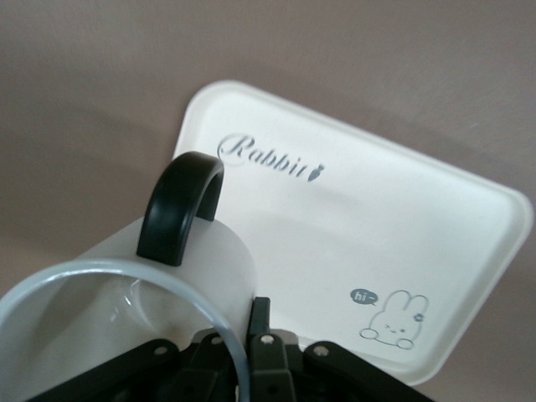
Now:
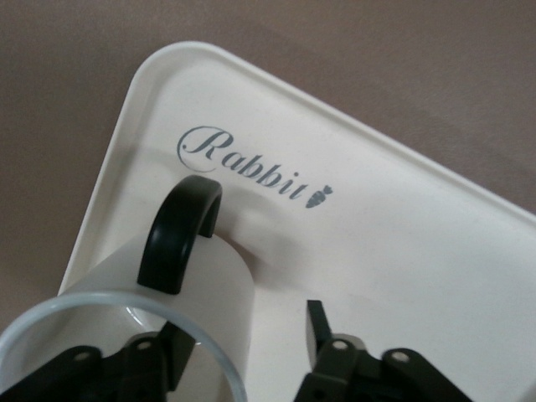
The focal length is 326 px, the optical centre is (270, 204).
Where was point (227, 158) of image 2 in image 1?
[252, 154]
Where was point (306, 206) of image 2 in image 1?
[308, 180]
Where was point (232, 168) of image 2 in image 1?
[256, 161]
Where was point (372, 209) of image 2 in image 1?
[351, 177]
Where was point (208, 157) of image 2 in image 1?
[239, 154]
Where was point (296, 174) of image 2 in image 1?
[299, 159]
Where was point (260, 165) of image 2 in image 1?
[274, 156]
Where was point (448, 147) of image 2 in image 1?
[397, 130]
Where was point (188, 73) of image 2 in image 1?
[221, 101]
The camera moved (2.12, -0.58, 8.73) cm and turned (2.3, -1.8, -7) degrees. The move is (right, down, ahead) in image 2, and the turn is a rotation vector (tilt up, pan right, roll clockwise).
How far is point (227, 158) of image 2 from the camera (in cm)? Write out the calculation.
Match in image 1: (252, 154)
Lens distortion: small
With the camera's turn undone = (252, 154) rotated by (-2.3, 1.8, 7) degrees = (268, 166)
Disparity in x = 268 - 227 = 41 px
Pixels from centre = 268 - 270 = -2 px
Depth = (focal length * move right - pixels from centre * move ahead) / disparity = (326 * 2.12 - (-2) * 8.73) / 41 = (691.12 - (-17.46)) / 41 = 708.58 / 41 = 17.3 cm
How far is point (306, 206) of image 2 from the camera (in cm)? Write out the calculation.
Match in image 1: (308, 180)
Lens distortion: small
With the camera's turn undone = (308, 180) rotated by (-2.3, 1.8, 7) degrees = (320, 198)
Disparity in x = 320 - 306 = 14 px
Pixels from centre = 320 - 270 = 50 px
Depth = (focal length * move right - pixels from centre * move ahead) / disparity = (326 * 2.12 - 50 * 8.73) / 14 = (691.12 - 436.5) / 14 = 254.62 / 14 = 18.2 cm
